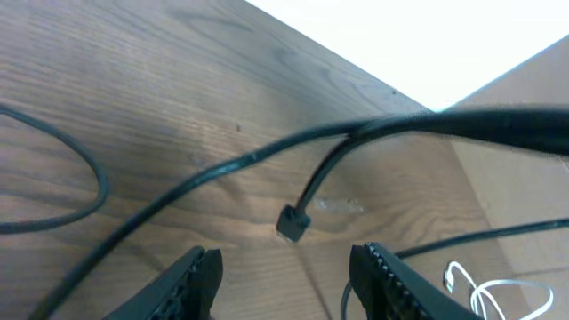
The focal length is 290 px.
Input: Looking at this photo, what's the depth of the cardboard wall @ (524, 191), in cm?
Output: 54.3
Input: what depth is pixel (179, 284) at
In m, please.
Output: 0.068
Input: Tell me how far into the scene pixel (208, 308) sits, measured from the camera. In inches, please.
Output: 3.3
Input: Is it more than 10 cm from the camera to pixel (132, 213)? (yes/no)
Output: yes
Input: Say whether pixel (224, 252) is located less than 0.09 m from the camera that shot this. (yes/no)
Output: no
